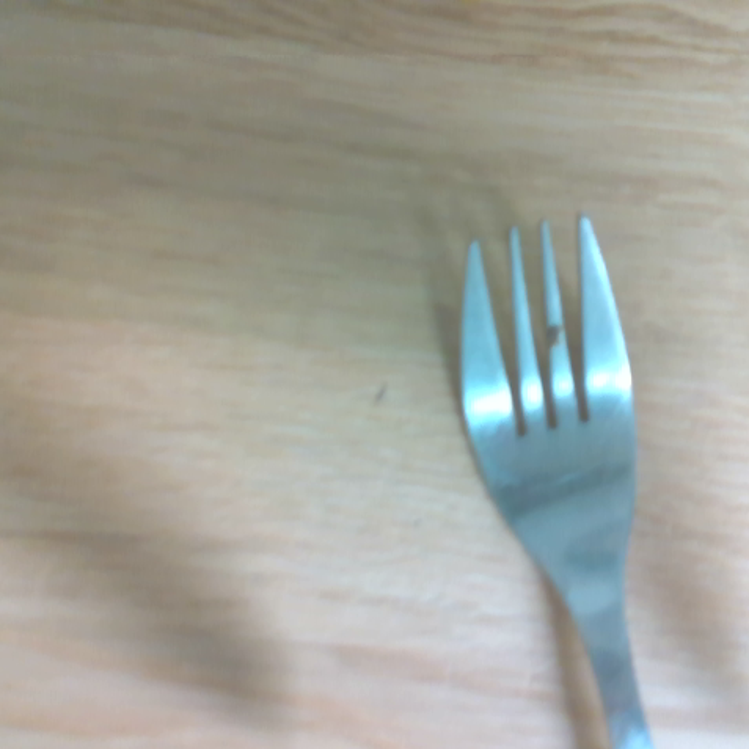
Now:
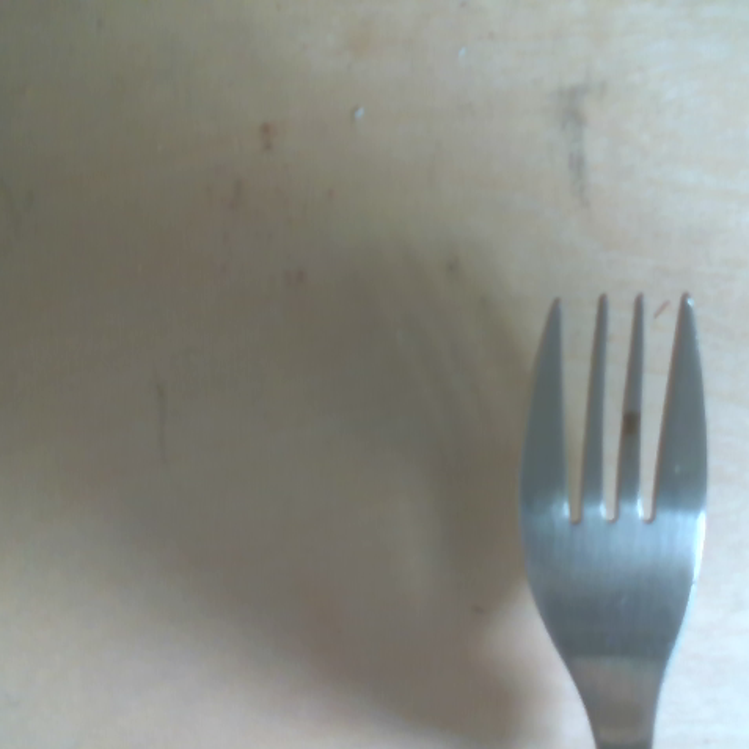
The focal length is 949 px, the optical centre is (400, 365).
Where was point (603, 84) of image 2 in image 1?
out of view
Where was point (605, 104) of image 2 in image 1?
out of view
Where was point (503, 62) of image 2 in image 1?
out of view
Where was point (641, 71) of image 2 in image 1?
out of view
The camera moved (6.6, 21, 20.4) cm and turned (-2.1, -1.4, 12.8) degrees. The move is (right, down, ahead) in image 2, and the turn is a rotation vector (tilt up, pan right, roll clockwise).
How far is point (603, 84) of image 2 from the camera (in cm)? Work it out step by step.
In image 1: out of view, so can't triangulate
Depth: about 15.7 cm
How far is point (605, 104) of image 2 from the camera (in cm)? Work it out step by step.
In image 1: out of view, so can't triangulate
Depth: about 15.7 cm
